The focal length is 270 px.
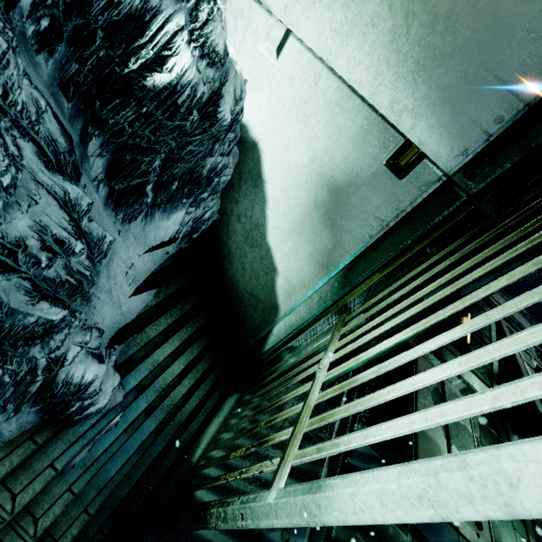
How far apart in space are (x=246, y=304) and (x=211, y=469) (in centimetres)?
143

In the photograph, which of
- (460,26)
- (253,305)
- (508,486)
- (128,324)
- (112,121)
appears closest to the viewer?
(508,486)

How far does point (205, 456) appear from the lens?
2.35 metres

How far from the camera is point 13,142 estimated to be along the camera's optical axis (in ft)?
2.19

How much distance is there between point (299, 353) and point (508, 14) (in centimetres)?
241

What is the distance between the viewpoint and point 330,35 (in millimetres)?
1427

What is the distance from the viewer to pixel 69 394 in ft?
4.32

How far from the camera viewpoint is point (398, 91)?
1404 mm

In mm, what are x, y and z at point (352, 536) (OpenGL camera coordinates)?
(790, -2568, -2621)

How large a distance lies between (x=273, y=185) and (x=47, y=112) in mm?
1330

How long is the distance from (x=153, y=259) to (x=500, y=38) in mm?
2135

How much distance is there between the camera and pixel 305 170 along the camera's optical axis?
1.78 metres

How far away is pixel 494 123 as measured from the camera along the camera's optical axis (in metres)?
1.30

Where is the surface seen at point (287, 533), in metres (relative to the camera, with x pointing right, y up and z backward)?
(0.14, -2.23, -2.31)

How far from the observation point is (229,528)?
1.23m

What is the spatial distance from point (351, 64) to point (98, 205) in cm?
146

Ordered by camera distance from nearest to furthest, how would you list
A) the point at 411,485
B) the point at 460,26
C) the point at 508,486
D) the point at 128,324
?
the point at 508,486 → the point at 411,485 → the point at 460,26 → the point at 128,324

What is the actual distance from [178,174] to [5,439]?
1498mm

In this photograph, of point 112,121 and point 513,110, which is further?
point 513,110

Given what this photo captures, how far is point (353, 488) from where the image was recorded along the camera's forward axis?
781mm

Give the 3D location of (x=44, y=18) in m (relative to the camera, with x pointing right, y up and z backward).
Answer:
(-0.60, 0.66, -0.71)

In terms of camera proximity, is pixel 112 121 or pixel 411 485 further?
pixel 112 121
